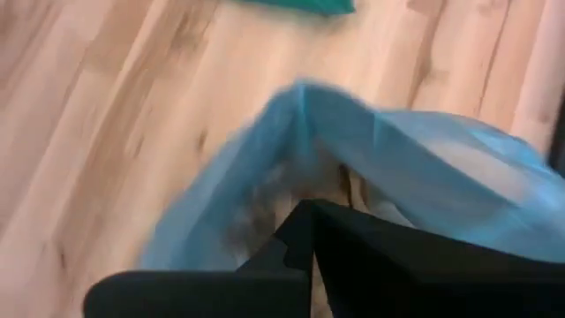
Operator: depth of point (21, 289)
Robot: 12.5 inches
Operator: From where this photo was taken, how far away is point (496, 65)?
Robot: 14.4 inches
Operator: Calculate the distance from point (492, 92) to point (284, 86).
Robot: 10.5 inches
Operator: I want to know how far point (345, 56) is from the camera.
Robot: 14.2 inches
